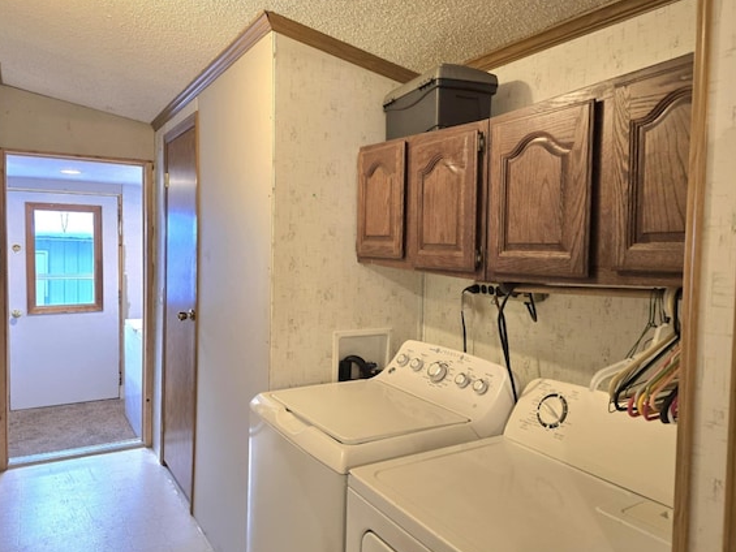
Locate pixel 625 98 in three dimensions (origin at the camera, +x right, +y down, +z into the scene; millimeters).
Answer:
(568, -392, 1150)

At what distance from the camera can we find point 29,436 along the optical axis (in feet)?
13.1

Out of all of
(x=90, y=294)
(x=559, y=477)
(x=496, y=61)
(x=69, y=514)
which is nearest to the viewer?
(x=559, y=477)

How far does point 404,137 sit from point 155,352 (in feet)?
8.09

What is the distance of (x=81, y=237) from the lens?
4.98 metres

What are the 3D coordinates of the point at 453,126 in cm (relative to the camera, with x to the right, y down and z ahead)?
(28, -48, 169)

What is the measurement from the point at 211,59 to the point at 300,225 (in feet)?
3.18

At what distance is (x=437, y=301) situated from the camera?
2227 millimetres

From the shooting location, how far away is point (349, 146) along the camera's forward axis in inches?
80.7

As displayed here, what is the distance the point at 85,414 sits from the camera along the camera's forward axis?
4553 millimetres

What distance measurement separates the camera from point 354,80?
2.05m

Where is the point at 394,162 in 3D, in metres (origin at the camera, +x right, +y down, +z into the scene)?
(0.09, -0.40, 1.87)

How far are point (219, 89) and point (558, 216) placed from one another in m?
1.71

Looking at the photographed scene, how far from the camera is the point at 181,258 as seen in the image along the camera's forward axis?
9.58 feet

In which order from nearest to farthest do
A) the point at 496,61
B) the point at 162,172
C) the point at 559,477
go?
the point at 559,477
the point at 496,61
the point at 162,172

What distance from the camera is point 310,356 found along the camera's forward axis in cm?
201

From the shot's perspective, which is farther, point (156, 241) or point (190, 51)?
point (156, 241)

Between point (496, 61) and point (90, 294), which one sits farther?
point (90, 294)

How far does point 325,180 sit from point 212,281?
0.82 m

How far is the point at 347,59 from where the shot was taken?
2.02 meters

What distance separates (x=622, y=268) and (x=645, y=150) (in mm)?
258

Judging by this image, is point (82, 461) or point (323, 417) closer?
point (323, 417)

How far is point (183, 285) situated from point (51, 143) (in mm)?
1225
